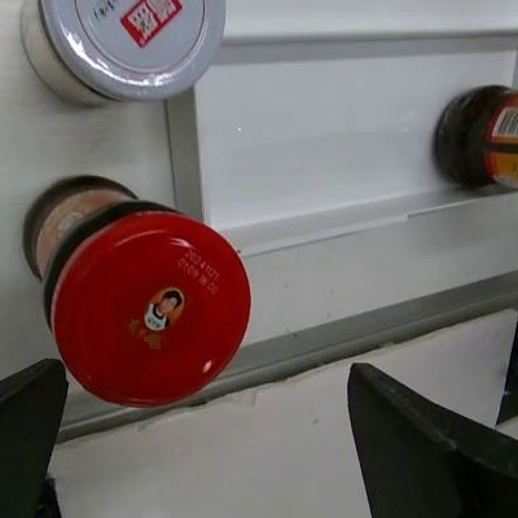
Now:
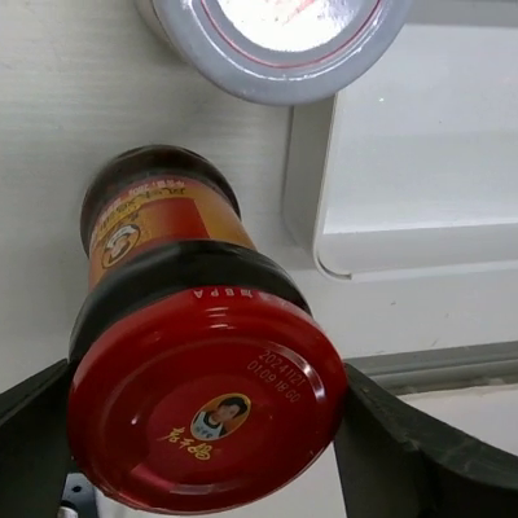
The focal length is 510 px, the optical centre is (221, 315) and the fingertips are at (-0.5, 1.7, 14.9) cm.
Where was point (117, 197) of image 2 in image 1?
[56, 205]
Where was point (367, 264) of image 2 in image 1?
[250, 242]
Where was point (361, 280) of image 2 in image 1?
[249, 253]
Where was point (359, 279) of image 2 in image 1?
[247, 252]
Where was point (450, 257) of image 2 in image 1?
[313, 229]
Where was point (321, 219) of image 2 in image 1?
[206, 208]
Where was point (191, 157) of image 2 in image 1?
[99, 178]
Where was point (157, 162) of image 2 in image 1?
[76, 184]
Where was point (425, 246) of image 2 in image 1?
[294, 226]
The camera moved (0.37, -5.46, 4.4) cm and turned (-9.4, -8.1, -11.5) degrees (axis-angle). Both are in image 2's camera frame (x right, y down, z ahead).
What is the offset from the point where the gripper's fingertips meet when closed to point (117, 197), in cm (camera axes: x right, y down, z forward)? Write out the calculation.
Match in image 1: (56, 205)
Lens distortion: small
Corrected for the turn = (56, 205) rotated by (9.4, 8.1, 11.5) degrees = (160, 94)
Shift in y = 94 - 197 = -103 px
Pixels from centre = 94 - 315 = -221 px
Depth = (focal length * move down - pixels from centre * move ahead) / shift = (510 * (-5.46) - (-221) * 4.4) / (-103) = (-2784.6 - (-972.4)) / (-103) = -1812.2 / (-103) = 17.6 cm
Right of the camera = (x - centre x) * depth / focal length = (117 - 221) * 17.6 / 510 = -3.6 cm
Down from the camera = (y - centre y) * depth / focal length = (197 - 315) * 17.6 / 510 = -4.1 cm
From the fingertips = (right, down, depth) - fingertips = (-3.6, -4.1, 17.6) - (-0.5, 1.7, 14.9) = (-3.1, -5.8, 2.7) cm
Between the fingers? no
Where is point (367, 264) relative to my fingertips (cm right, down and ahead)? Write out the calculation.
Match in image 1: (250, 242)
Lens distortion: small
Corrected for the turn = (250, 242) rotated by (9.4, 8.1, 11.5) degrees = (349, 167)
Shift in y = 167 - 264 = -97 px
Pixels from centre = 167 - 315 = -148 px
Depth = (focal length * move down - pixels from centre * move ahead) / shift = (510 * (-5.46) - (-148) * 4.4) / (-97) = (-2784.6 - (-651.2)) / (-97) = -2133.4 / (-97) = 22.0 cm
Right of the camera = (x - centre x) * depth / focal length = (367 - 221) * 22.0 / 510 = 6.3 cm
Down from the camera = (y - centre y) * depth / focal length = (264 - 315) * 22.0 / 510 = -2.2 cm
From the fingertips = (right, down, depth) - fingertips = (6.3, -2.2, 22.0) - (-0.5, 1.7, 14.9) = (6.8, -3.9, 7.1) cm
Between the fingers? no
